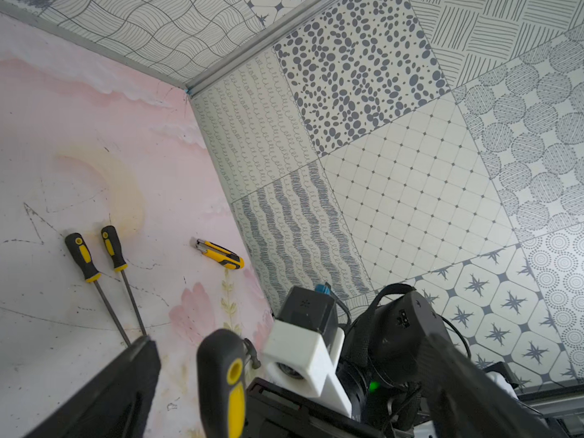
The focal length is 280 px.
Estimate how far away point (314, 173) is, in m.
0.752
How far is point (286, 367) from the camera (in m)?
0.159
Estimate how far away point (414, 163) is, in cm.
67.3
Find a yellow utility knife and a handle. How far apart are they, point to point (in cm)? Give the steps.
Yellow utility knife: pixel (210, 250), depth ≈ 58.4 cm
Handle: pixel (221, 350), depth ≈ 9.9 cm
Difference in the image plane ≈ 15.2 cm
Depth difference = 58.4 - 9.9 = 48.5 cm
Total distance = √(difference in the image plane² + depth difference²) = √(15.2² + 48.5²) = 50.8 cm
